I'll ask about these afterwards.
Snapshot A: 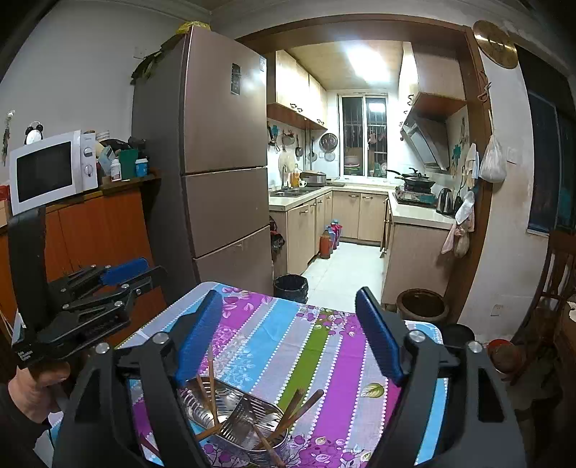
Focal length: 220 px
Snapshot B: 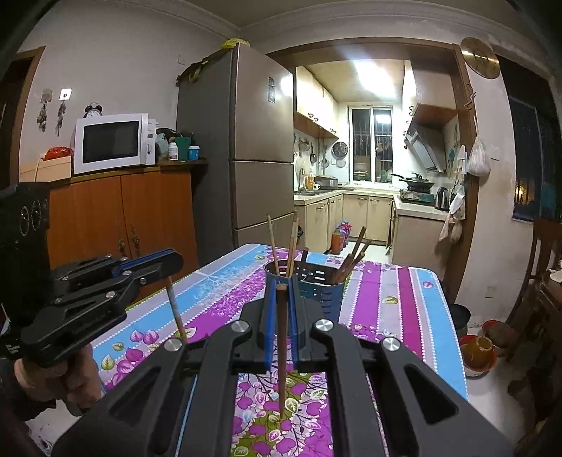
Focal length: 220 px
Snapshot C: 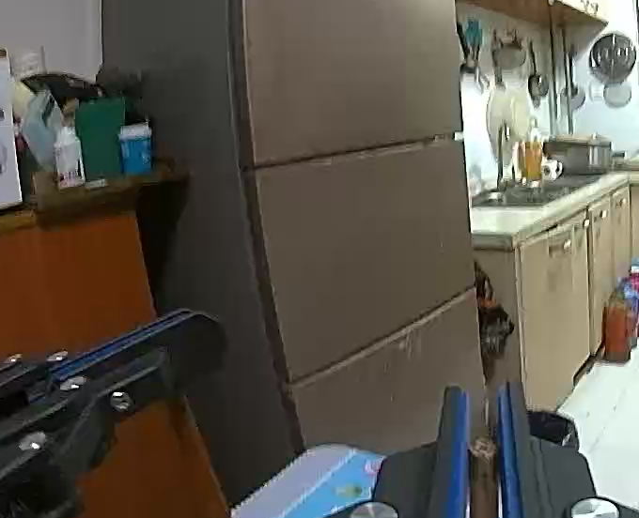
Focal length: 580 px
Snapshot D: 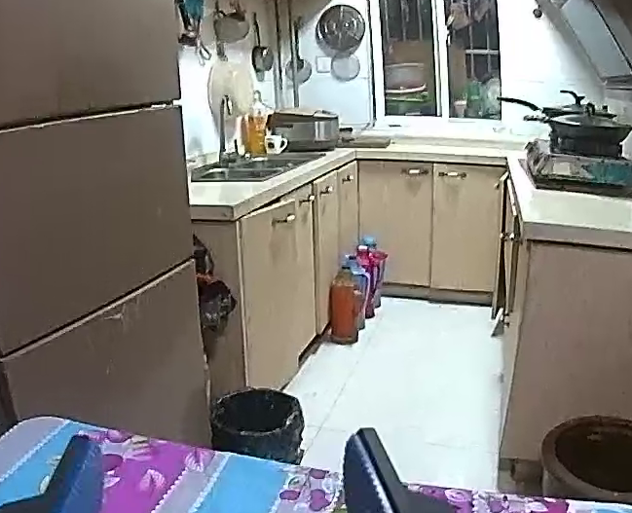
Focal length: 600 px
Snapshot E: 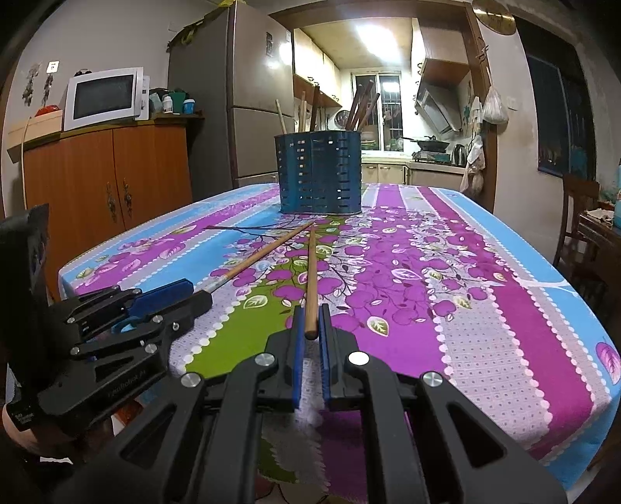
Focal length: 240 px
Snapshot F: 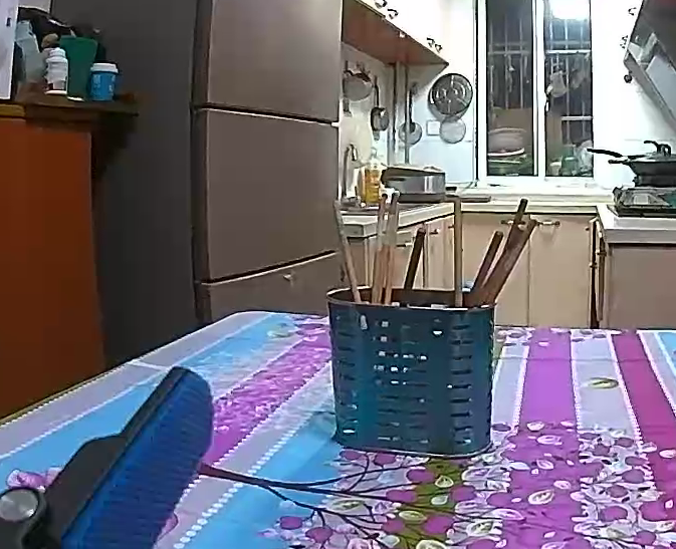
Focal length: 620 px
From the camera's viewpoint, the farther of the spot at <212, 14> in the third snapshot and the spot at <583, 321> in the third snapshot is the spot at <583, 321> in the third snapshot.
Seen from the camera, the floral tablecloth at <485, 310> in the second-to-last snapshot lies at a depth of 14.0 cm.
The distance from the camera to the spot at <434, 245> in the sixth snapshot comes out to 292.2 cm.
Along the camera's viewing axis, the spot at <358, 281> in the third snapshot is 101.3 cm out.
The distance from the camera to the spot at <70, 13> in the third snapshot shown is 118.2 cm.
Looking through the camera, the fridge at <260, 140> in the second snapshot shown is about 110.4 cm away.
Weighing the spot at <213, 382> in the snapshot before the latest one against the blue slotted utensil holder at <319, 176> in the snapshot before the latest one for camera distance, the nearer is the spot at <213, 382> in the snapshot before the latest one.
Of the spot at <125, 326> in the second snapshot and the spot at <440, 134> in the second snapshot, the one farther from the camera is the spot at <440, 134> in the second snapshot.
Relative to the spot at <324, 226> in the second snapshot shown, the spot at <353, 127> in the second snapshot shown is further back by 80.7 cm.
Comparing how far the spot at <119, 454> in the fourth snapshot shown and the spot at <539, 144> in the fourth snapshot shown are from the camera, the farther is the spot at <539, 144> in the fourth snapshot shown.
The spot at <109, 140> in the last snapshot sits 132.1 cm from the camera.
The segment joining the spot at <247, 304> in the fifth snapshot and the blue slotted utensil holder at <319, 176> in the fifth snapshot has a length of 26.1 cm.
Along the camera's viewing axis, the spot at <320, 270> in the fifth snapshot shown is 21.6 cm out.
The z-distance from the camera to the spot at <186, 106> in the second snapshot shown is 114.1 cm.
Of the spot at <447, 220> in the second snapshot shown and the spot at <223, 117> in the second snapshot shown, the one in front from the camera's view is the spot at <223, 117> in the second snapshot shown.
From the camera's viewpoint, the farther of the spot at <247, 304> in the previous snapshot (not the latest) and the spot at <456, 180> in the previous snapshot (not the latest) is the spot at <456, 180> in the previous snapshot (not the latest).
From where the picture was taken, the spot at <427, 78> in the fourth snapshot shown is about 335.5 cm away.
